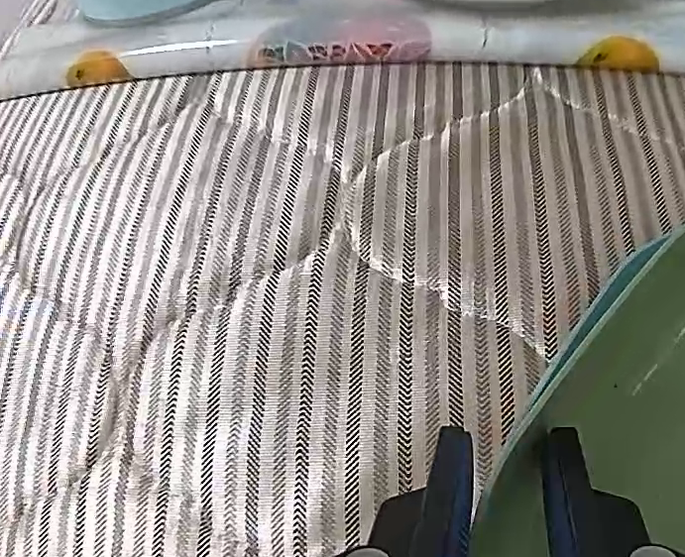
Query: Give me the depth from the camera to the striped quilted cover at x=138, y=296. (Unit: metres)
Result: About 0.220 metres from the camera.
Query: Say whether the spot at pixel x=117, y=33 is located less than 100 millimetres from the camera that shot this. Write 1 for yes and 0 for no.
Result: 0
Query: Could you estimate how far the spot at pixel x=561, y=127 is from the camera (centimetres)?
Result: 23.1 centimetres from the camera.
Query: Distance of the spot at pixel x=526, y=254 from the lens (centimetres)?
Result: 20.5 centimetres or so.
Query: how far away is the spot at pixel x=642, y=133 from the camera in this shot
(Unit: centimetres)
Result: The depth is 22.6 centimetres.
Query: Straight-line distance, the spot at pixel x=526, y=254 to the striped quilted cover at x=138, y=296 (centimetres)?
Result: 14.3 centimetres or so.
